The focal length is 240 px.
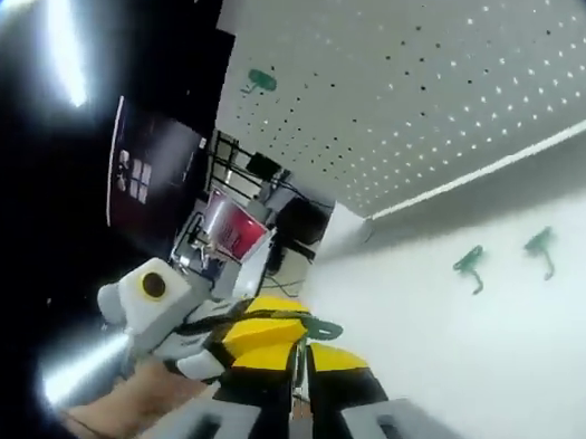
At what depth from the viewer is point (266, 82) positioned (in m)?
0.289

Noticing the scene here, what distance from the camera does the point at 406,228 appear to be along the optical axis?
0.366 m

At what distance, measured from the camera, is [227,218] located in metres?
0.810

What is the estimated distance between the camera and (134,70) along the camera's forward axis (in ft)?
5.520

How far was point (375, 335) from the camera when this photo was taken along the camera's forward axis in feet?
0.975

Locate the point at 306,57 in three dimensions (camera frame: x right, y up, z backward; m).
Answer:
(0.015, 0.195, -0.235)

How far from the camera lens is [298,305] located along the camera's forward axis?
0.140 meters

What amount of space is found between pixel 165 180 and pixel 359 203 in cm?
57.9

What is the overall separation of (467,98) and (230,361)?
1.088ft

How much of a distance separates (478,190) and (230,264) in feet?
14.084

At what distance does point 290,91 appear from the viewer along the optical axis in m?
0.291

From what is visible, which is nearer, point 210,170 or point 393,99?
point 393,99

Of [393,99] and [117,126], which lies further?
[117,126]

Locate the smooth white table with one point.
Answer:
(508, 350)

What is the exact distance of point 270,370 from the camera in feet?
0.241

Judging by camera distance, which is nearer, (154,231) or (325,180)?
(325,180)

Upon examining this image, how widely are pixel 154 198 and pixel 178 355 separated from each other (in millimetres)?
714

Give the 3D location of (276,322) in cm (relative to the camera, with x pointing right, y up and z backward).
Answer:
(-1.0, -5.8, -12.5)
